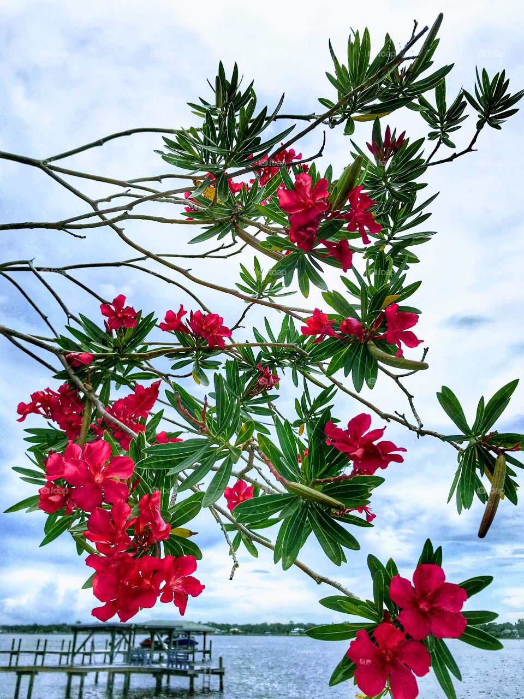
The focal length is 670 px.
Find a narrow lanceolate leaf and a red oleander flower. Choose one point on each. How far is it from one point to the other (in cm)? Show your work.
Narrow lanceolate leaf: pixel (338, 631), depth: about 66.7 cm
Red oleander flower: pixel (362, 445), depth: about 68.3 cm
Gap in the image plane: about 18.6 cm
Depth gap = 68.3 - 66.7 = 1.6 cm
Distance = sqrt(gap in the image plane^2 + depth gap^2) = sqrt(18.6^2 + 1.6^2) = 18.7 cm
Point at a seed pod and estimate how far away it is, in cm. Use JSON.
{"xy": [493, 496], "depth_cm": 68.9}
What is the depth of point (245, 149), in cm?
93.6
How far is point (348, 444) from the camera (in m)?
0.688
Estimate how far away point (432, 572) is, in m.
0.641
